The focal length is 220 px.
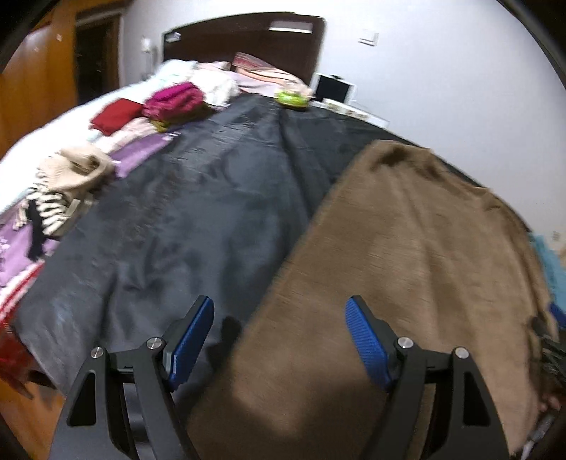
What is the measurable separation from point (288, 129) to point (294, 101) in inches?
5.12

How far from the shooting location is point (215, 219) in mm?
183

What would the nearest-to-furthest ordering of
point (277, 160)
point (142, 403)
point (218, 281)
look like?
point (142, 403)
point (218, 281)
point (277, 160)

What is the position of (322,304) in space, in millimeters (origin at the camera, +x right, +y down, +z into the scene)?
(27, 35, 133)

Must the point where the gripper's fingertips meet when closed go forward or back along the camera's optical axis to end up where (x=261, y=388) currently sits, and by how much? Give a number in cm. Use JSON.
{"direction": "back", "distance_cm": 3.1}

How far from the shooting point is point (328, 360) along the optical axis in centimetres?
11.1

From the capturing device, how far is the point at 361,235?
6.76 inches

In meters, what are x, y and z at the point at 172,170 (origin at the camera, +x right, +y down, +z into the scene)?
(-0.121, -0.089, 0.221)

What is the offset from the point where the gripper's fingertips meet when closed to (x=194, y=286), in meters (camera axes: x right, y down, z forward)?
(-0.058, -0.009, 0.013)

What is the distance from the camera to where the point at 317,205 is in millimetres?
215

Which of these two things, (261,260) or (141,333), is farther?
(261,260)

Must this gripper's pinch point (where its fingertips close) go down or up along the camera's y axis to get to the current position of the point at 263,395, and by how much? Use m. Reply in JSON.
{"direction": "down", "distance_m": 0.041}

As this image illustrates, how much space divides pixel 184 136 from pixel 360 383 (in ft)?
1.148

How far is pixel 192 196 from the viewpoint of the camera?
197 millimetres

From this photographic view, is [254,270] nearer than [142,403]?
No

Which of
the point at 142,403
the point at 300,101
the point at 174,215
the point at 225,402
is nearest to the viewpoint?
the point at 142,403

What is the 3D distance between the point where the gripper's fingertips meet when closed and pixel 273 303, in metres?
0.003

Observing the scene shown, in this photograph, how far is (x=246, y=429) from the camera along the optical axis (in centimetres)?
8.4

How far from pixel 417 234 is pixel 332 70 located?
3.903 ft

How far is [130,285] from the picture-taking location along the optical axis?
13.6 cm

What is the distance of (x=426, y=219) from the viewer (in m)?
0.212

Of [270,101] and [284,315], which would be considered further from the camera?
[270,101]

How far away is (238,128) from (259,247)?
0.783 feet

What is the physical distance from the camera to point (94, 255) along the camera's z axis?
0.144 m

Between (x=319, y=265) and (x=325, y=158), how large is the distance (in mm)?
199

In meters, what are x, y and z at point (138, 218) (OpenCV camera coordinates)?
(-0.129, -0.028, 0.175)

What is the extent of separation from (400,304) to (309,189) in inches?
5.78
